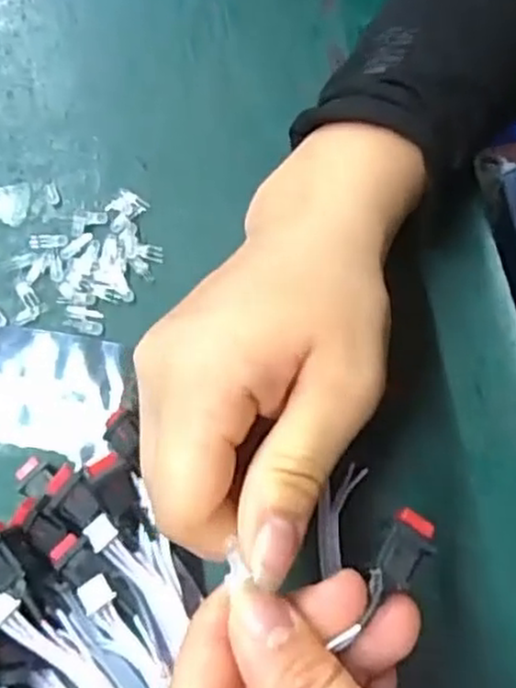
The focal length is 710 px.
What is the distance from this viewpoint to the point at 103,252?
0.296 meters

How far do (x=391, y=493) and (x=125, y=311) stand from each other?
12.4cm

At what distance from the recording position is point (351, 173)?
0.788ft

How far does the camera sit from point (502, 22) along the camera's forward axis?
0.274m

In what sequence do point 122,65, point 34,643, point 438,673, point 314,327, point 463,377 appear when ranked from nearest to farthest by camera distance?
point 314,327 < point 34,643 < point 438,673 < point 463,377 < point 122,65

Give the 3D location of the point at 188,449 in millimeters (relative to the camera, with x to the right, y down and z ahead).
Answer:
(-19, 27, 198)

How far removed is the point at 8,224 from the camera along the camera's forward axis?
303mm

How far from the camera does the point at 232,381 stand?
196 mm

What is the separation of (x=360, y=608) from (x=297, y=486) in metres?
0.035

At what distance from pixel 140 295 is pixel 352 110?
114 mm

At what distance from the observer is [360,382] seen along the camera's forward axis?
0.202 meters

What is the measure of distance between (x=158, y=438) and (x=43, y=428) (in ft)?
0.312

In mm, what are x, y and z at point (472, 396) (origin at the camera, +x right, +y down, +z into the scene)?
(83, 18, 291)

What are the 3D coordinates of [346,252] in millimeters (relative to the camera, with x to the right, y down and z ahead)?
(28, -30, 226)

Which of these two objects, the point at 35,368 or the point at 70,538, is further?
the point at 35,368

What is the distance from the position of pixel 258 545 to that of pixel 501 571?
118mm

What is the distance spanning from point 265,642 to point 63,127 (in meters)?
0.230

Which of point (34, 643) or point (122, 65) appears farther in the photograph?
point (122, 65)

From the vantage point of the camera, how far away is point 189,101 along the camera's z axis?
12.43 inches

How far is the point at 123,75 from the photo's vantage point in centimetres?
32.1

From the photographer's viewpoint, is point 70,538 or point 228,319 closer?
point 228,319

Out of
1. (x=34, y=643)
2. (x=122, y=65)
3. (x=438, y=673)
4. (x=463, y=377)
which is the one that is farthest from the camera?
(x=122, y=65)

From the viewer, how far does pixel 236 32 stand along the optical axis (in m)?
0.318
